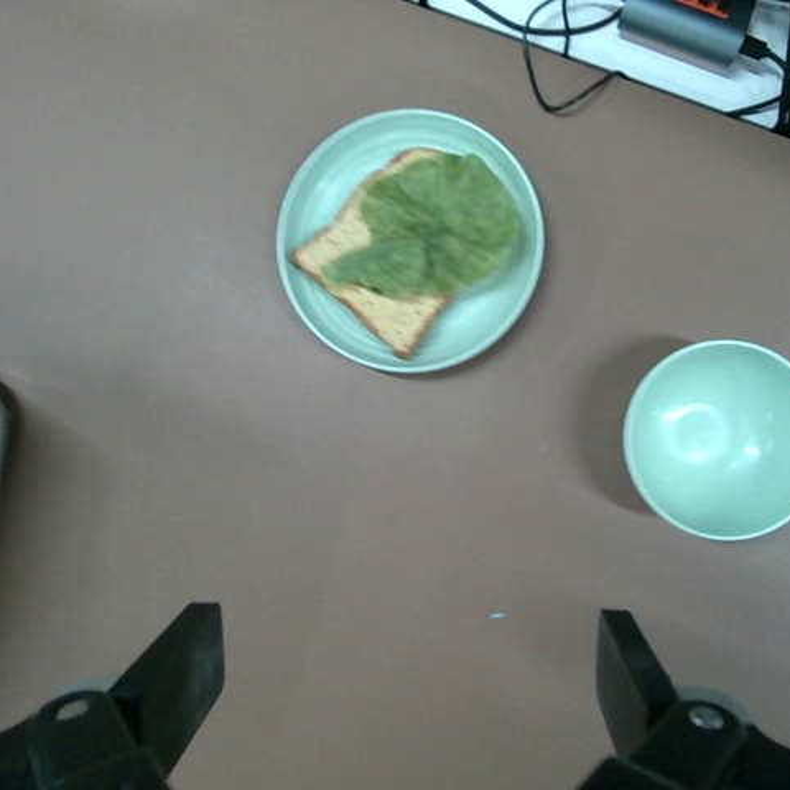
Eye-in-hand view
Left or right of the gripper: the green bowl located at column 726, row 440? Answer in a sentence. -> To reach the green bowl located at column 726, row 440, the hand has to go right.
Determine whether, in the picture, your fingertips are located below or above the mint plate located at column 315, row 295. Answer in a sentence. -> The fingertips appear below the mint plate located at column 315, row 295 in the picture.
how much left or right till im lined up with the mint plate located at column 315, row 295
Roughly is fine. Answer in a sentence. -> Lining my fingers up with the mint plate located at column 315, row 295 takes a sideways move of 0.09 metres left.
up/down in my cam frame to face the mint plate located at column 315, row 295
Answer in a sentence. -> In image space, the end effector points at the mint plate located at column 315, row 295 after moving up.
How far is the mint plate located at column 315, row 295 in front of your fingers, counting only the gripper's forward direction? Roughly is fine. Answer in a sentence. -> The axial distance from the jaws to the mint plate located at column 315, row 295 is 0.34 metres.
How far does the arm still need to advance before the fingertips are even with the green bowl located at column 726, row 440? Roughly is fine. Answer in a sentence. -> The remaining forward travel before the fingers are even with the green bowl located at column 726, row 440 is 0.30 metres.
